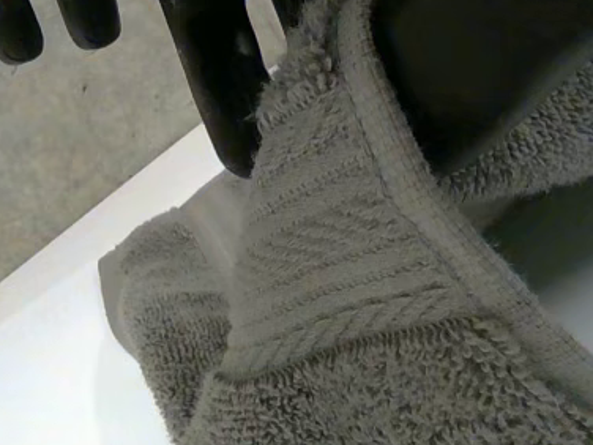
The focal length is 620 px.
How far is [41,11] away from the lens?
57.1 cm

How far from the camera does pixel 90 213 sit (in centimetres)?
62.1

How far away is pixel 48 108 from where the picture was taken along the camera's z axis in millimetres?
595

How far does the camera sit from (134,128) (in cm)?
63.3

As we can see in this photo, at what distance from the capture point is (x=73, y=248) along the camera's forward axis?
1.862 feet

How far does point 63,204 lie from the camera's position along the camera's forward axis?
0.62 metres

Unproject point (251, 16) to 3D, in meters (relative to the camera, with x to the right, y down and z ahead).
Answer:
(-0.049, -0.221, 0.660)

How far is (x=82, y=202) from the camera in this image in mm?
628

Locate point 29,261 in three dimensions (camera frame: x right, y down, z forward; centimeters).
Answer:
(-26.9, 3.9, 61.4)

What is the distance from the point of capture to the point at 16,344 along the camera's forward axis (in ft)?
1.39

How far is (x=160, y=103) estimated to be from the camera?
63.7 cm

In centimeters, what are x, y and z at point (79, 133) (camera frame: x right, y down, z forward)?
(-21.8, -9.0, 61.2)
